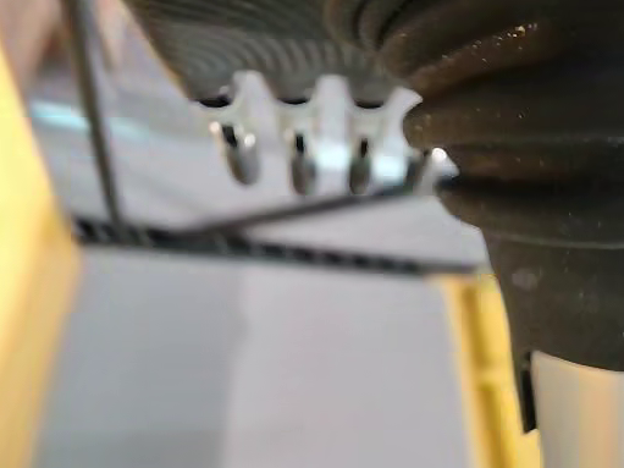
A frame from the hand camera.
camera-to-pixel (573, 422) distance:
5.7 cm.
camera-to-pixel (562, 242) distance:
5.5 cm.
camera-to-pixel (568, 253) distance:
6.0 cm.
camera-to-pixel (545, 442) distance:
6.3 cm.
